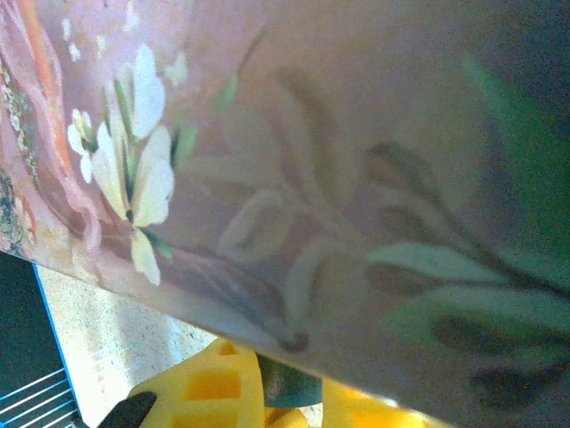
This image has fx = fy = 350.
1. Point (193, 374) from point (77, 292), distance? Answer in metres.
Approximately 0.380 m.
2. Can you tell how far point (142, 372) is from the camera? Answer in metres.
Close to 0.304 m.
3. Does point (10, 264) lie beyond 0.3 m of the camera? Answer yes or no.
yes
4. For this image, determine the depth of point (193, 374). Answer in metres.
Its depth is about 0.067 m.
5. Tell me how far into the scene point (219, 360) sits, measured from the camera. Answer in metres.
0.073 m.
6. How far away from the viewer does point (77, 292) sit? Answer in metres.
0.378 m, roughly.
7. Point (65, 385) — depth? Answer in metres.
Around 0.556 m.
8. I need the actual distance from point (142, 372) to point (53, 374), not the on-screen one. Answer in metres.
They're about 0.366 m apart.
